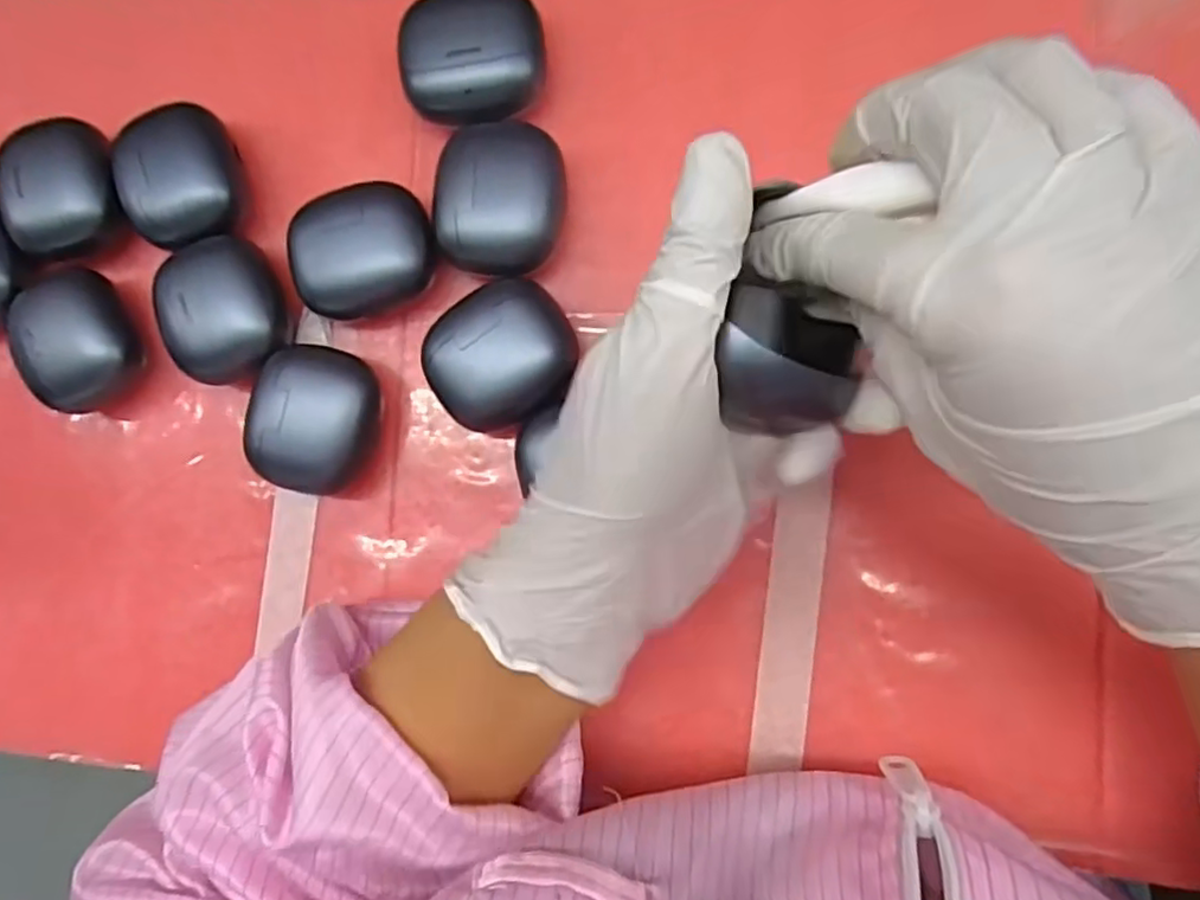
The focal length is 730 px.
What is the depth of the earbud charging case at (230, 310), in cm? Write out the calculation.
Endpoints: (221, 235), (221, 384)
Physical size ≈ 6.1 cm
Apparent size = 384 - 235 = 149 px
Distance = focal length · physical size / apparent size = 730 · 6.1 / 149 = 29.9 cm
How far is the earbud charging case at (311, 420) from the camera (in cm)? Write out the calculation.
Endpoints: (311, 345), (311, 495)
Physical size ≈ 6.0 cm
Apparent size = 495 - 345 = 150 px
Distance = focal length · physical size / apparent size = 730 · 6.0 / 150 = 29.2 cm
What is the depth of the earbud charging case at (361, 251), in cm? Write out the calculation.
Endpoints: (287, 249), (434, 249)
Physical size ≈ 5.8 cm
Apparent size = 434 - 287 = 147 px
Distance = focal length · physical size / apparent size = 730 · 5.8 / 147 = 28.8 cm
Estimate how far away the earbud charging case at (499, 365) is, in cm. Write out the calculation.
Endpoints: (440, 402), (561, 309)
Physical size ≈ 5.9 cm
Apparent size = √((561 - 440)² + (402 - 309)²) = 153 px
Distance = focal length · physical size / apparent size = 730 · 5.9 / 153 = 28.2 cm
